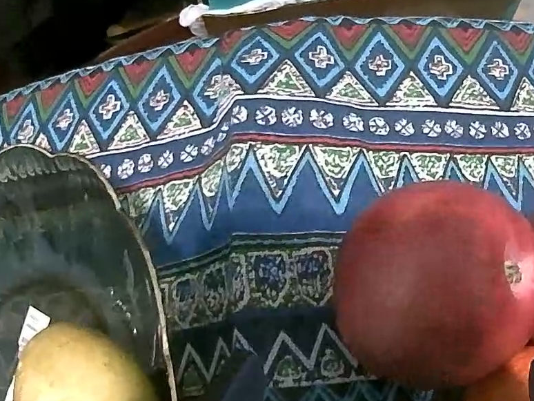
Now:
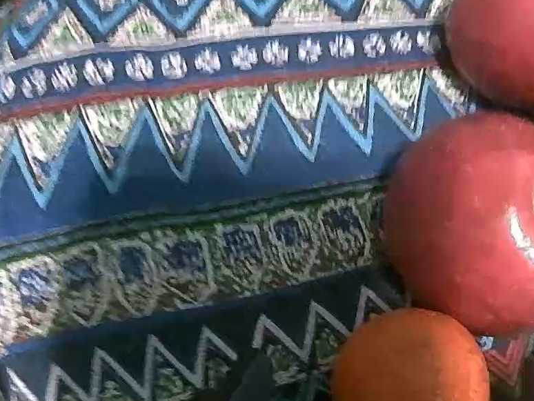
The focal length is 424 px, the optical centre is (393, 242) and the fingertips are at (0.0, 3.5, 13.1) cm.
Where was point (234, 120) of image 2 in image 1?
[427, 175]
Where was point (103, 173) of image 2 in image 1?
[330, 197]
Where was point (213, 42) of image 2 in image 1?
[407, 111]
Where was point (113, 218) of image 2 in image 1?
[339, 232]
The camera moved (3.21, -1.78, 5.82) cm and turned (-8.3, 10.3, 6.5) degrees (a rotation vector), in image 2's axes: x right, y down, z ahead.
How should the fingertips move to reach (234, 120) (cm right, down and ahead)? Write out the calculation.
In image 1: (427, 175)
Lens distortion: too large to triangulate
Depth by eye ≈ 14.2 cm
Right of the camera ≈ -5.8 cm
Down from the camera ≈ -4.4 cm
From the fingertips = (right, down, depth) − fingertips = (-5.8, -4.4, 14.2) − (0.0, 3.5, 13.1) = (-5.8, -7.9, 1.1) cm
Between the fingers? no
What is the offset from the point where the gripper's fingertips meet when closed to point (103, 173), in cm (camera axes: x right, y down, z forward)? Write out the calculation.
In image 1: (330, 197)
Lens distortion: too large to triangulate
Depth by eye ≈ 11.4 cm
Right of the camera ≈ -9.5 cm
Down from the camera ≈ -2.2 cm
From the fingertips = (right, down, depth) − fingertips = (-9.5, -2.2, 11.4) − (0.0, 3.5, 13.1) = (-9.5, -5.7, -1.7) cm
Between the fingers? no
